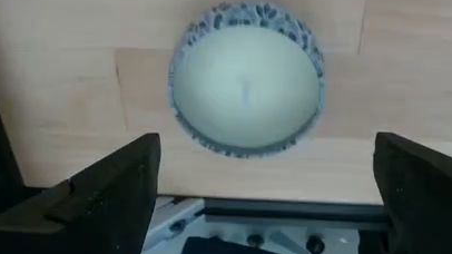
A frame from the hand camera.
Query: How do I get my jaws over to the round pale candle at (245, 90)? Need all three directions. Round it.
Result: left: 0 centimetres, then up: 0 centimetres, then forward: 3 centimetres
